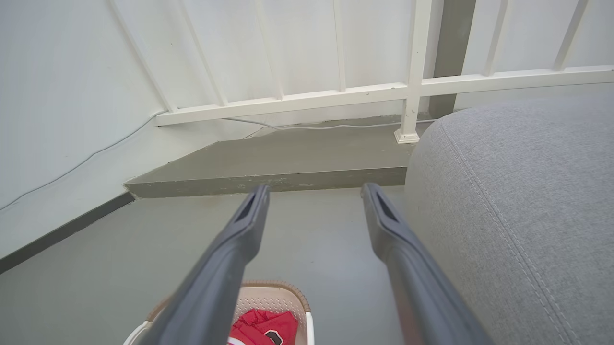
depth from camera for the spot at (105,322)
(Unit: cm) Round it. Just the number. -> 53
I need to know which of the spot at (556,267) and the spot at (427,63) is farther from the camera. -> spot at (427,63)
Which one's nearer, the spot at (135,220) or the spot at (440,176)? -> spot at (440,176)
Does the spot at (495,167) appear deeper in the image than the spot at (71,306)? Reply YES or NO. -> NO
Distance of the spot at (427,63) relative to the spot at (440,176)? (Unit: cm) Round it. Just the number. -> 74
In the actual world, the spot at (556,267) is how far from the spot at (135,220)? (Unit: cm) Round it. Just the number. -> 102
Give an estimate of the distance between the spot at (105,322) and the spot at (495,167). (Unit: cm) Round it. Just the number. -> 83
